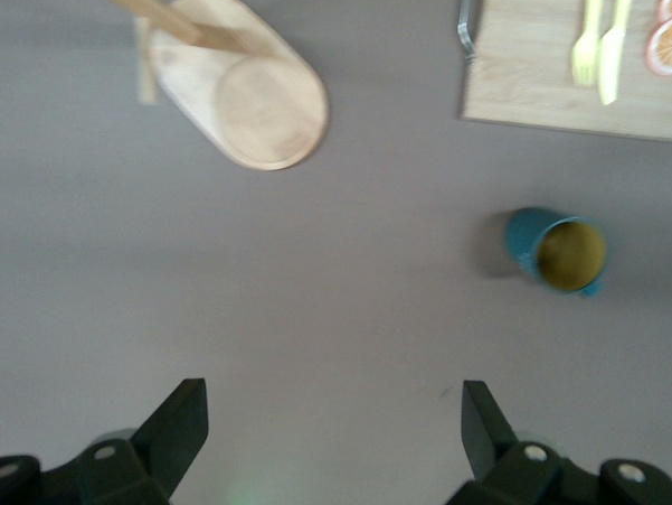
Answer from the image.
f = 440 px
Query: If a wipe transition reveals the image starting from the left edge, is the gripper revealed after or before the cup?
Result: before
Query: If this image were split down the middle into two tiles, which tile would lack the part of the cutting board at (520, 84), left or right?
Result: left
